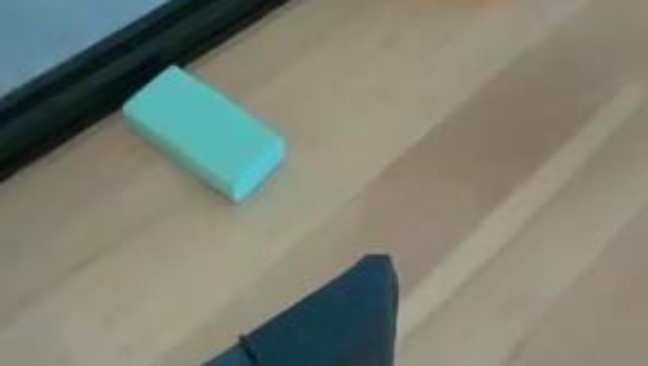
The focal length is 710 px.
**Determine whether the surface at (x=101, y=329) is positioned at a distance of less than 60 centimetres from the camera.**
Yes

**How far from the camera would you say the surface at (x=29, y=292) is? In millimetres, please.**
287 millimetres

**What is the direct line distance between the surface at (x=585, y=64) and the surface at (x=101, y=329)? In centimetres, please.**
24.5 centimetres

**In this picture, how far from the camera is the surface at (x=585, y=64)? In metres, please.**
0.340 metres

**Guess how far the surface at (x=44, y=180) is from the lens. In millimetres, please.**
311 millimetres

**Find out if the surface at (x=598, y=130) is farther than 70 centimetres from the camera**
No

